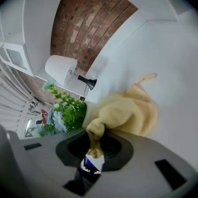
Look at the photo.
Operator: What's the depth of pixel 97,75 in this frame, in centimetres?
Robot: around 48.7 cm
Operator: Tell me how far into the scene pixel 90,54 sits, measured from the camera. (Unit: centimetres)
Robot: around 45.1 cm
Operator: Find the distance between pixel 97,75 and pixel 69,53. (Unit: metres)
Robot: around 0.367 m
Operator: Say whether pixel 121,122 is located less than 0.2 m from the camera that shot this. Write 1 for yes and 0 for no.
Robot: 1
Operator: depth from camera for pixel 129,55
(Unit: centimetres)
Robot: around 19.3 cm
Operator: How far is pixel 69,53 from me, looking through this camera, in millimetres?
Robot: around 440 mm
